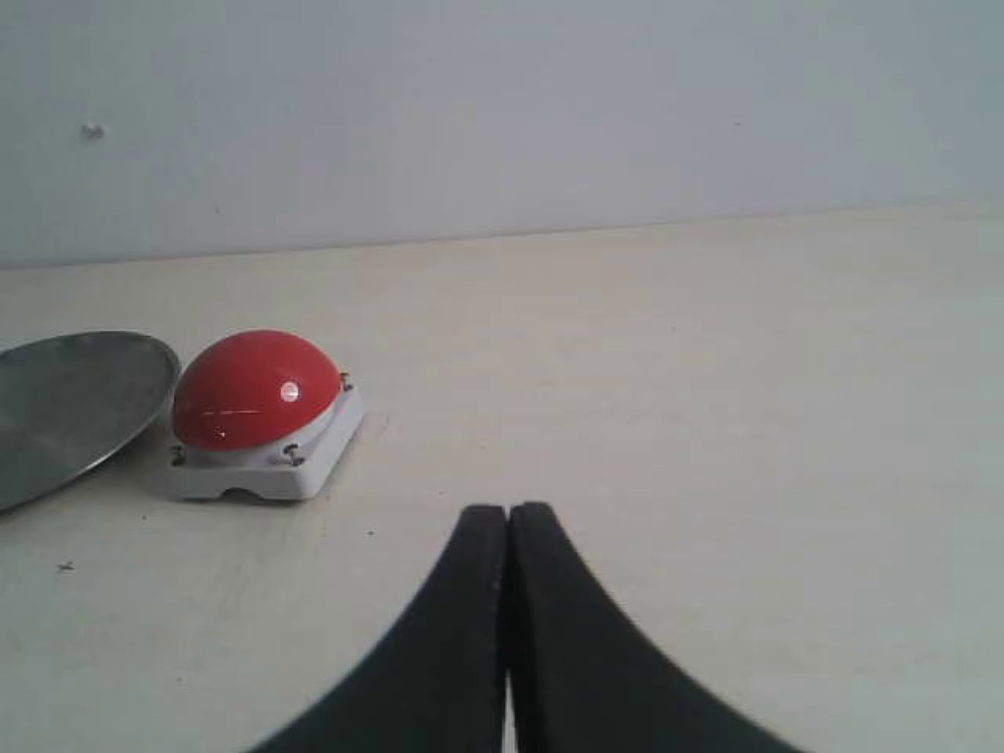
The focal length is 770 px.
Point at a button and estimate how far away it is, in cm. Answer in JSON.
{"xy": [254, 391], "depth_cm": 40.1}
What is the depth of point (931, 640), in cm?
30.4
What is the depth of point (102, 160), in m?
0.692
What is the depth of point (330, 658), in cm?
33.0
